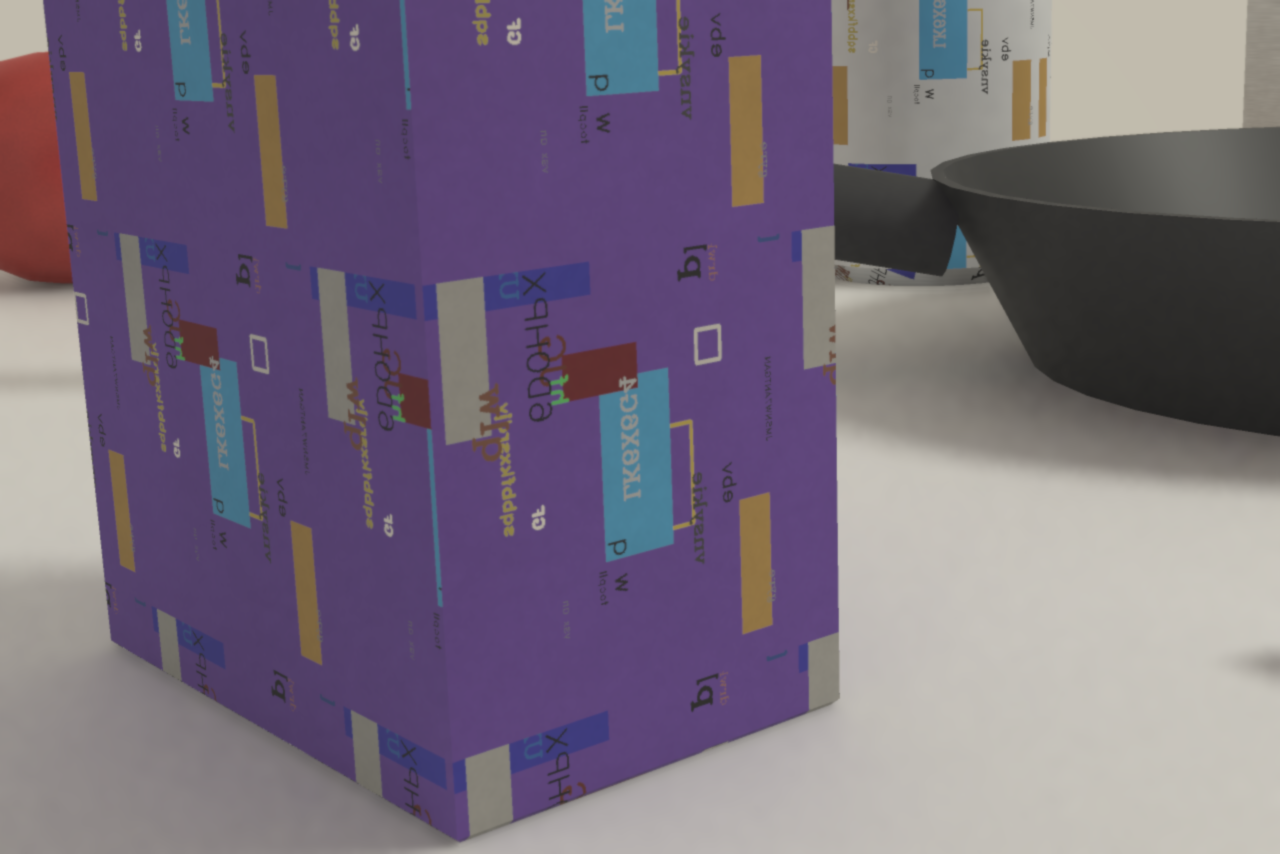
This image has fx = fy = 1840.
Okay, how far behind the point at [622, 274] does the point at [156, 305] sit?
Roughly 3.3cm farther from the camera.

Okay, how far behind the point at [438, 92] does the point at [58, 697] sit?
Roughly 6.4cm farther from the camera.

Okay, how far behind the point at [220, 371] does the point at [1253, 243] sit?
Roughly 11.2cm farther from the camera.

